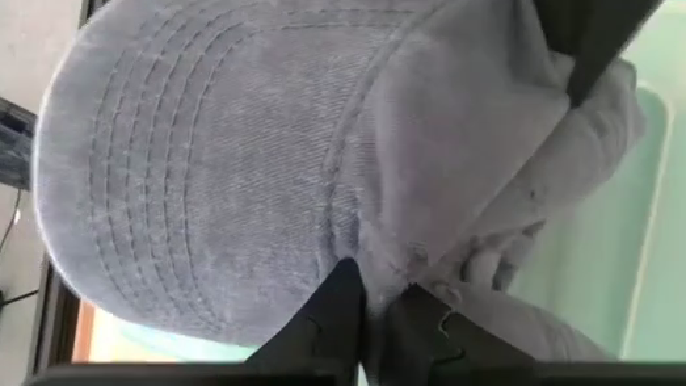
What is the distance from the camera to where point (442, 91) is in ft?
0.34

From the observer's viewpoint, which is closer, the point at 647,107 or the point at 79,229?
the point at 79,229

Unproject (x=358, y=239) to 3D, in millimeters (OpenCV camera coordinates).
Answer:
(4, 11, 98)

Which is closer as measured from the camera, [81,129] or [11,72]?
[81,129]

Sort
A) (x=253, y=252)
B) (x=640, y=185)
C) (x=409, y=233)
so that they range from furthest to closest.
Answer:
(x=640, y=185), (x=253, y=252), (x=409, y=233)

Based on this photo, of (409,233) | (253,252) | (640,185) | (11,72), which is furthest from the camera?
(11,72)

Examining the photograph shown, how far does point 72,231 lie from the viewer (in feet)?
0.42

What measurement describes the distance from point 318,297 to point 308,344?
18 mm

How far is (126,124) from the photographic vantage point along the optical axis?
0.402 ft

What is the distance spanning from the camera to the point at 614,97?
13.3cm

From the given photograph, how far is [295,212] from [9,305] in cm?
183.2

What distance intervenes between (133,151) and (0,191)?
6.044ft

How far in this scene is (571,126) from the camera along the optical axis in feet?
0.42

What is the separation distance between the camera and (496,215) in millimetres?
119

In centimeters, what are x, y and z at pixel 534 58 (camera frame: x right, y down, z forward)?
(5.2, -3.7, 11.8)

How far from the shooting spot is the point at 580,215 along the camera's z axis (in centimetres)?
21.8

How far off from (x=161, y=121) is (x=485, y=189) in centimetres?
9.0

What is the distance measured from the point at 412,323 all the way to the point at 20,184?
1.55 metres

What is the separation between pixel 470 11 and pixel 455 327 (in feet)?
0.27

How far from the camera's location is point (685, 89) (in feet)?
0.69

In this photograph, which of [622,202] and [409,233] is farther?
[622,202]

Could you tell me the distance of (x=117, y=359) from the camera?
289 millimetres

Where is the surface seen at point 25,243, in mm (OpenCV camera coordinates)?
(-1135, 180, 1455)
